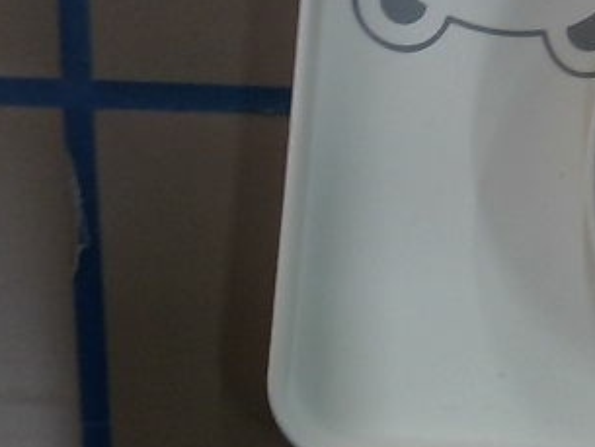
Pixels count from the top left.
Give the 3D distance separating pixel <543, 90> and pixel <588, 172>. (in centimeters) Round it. 3 centimeters.
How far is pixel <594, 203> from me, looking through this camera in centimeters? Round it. 31 centimeters.
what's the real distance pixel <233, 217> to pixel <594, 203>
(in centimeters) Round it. 13 centimeters.
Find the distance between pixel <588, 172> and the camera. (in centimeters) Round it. 31 centimeters.
